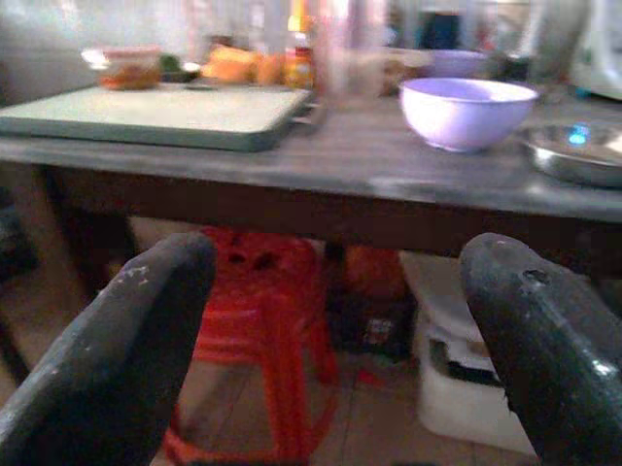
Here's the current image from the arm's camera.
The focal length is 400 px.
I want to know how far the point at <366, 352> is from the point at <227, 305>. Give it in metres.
Looks like 0.549 metres.

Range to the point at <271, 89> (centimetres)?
About 64.3 centimetres from the camera.

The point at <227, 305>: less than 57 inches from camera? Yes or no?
yes

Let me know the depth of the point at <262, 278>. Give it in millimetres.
Approximately 617 millimetres.

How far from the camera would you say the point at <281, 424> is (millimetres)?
708 millimetres.

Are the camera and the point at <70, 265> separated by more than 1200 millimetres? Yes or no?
no

